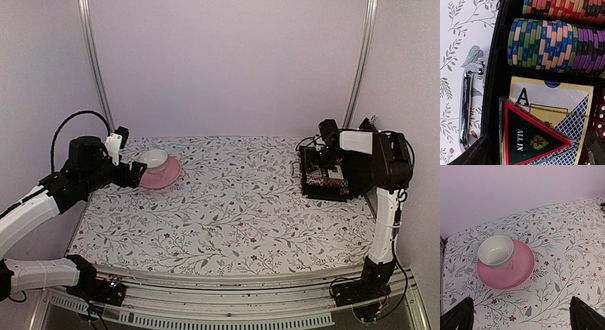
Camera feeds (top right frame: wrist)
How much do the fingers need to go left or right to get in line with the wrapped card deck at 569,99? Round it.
Right by 2cm
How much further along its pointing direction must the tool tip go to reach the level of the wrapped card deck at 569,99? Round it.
About 2cm
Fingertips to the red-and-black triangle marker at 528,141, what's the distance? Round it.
About 1cm
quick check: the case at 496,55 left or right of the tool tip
Left
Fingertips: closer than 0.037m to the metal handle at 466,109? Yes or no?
No
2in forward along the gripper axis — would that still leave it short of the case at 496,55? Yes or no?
No
